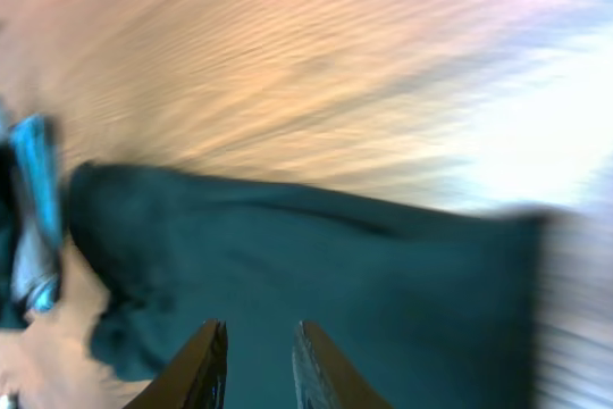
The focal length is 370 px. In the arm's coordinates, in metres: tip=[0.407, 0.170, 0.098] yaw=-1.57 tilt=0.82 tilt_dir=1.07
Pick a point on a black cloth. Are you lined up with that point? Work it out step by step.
Black cloth: at (258, 255)
Going straight down, the gripper lands at: (412, 268)
Error right in the image: about -0.094 m
Error up in the image: about -0.006 m (measured parallel to the ground, though from here the point appears above the landing spot)
Image right, in the arm's axes = (cos(yaw), sin(yaw)) = (cos(-1.57), sin(-1.57)) = (0.001, -1.000)
Image up, in the arm's axes = (-sin(yaw), cos(yaw)) = (1.000, 0.001)
Move = error right * image right + error up * image up = -0.094 * (0.001, -1.000) + (-0.006) * (1.000, 0.001) = (-0.006, 0.094) m
New position = tip + move = (0.407, 0.170) + (-0.006, 0.094) = (0.401, 0.264) m
Length of the move = sqrt((-0.006)^2 + 0.094^2) = 0.094 m
Lined up (within 0.02 m)? 0.094 >= 0.02, so no
